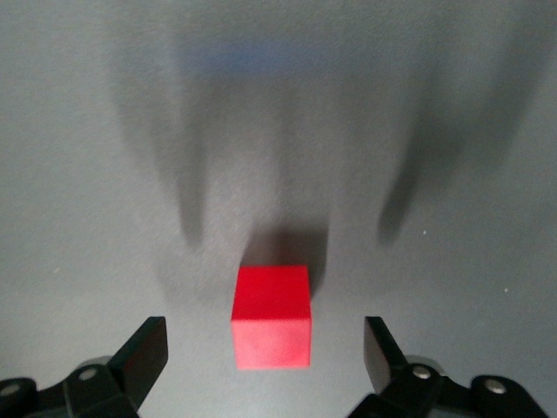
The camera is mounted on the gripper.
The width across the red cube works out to 0.033 m.
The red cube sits 0.144 m from the camera.
